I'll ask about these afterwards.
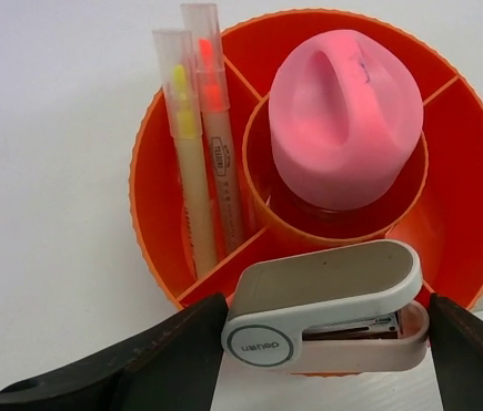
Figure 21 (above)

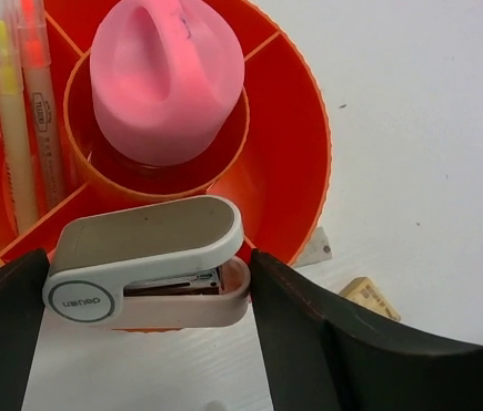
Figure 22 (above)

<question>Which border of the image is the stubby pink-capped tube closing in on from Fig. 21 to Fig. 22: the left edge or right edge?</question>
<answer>left edge</answer>
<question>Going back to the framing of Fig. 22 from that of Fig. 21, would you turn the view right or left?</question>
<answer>right</answer>
